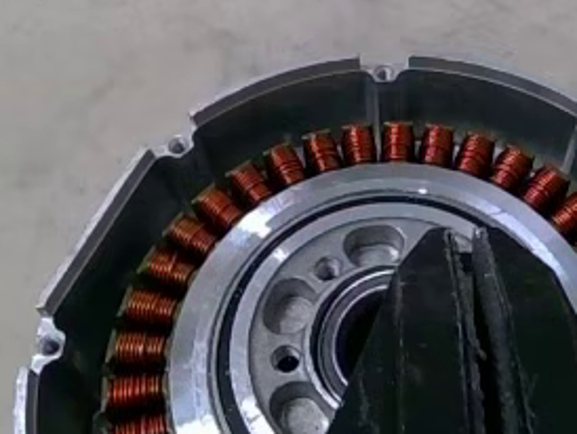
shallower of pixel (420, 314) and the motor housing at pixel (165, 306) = pixel (420, 314)
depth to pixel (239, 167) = 13.5 centimetres
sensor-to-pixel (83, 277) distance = 12.2 centimetres
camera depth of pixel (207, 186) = 13.7 centimetres
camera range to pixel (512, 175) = 12.8 centimetres
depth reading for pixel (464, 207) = 12.4 centimetres
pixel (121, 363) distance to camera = 12.0 centimetres
